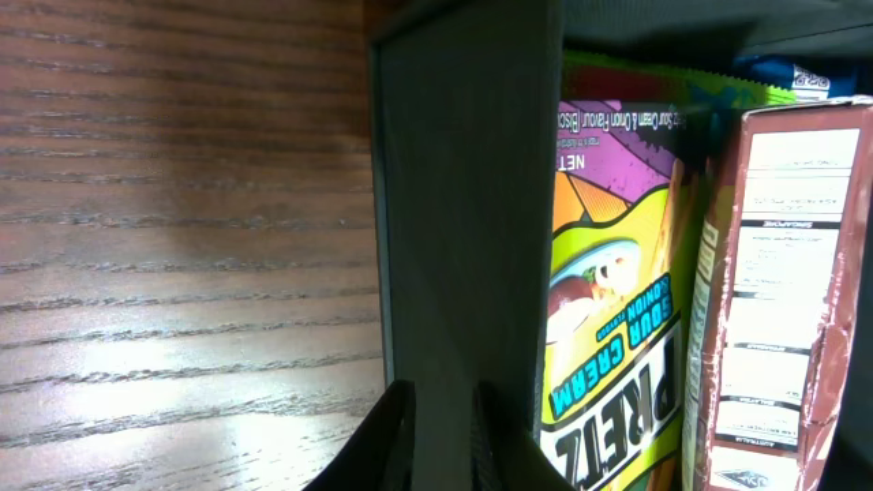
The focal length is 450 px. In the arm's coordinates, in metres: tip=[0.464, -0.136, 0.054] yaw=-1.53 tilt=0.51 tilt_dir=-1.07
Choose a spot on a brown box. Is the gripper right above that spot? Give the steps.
Brown box: at (778, 280)
Going straight down, the gripper lands at: (357, 306)
Gap right in the image ≈ 0.100 m
Gap up in the image ≈ 0.017 m
Image right, in the arm's axes = (cos(yaw), sin(yaw)) = (cos(-1.53), sin(-1.53)) = (0.041, -0.999)
Image up, in the arm's axes = (-sin(yaw), cos(yaw)) = (0.999, 0.041)
Move = gap right * image right + gap up * image up = 0.100 * (0.041, -0.999) + 0.017 * (0.999, 0.041) = (0.021, -0.099) m
Goal = tip + move = (0.464, -0.136) + (0.021, -0.099) = (0.485, -0.235) m
Length of the move = sqrt(0.021^2 + (-0.099)^2) = 0.101 m
Lined up (within 0.02 m)? 0.101 >= 0.02, so no
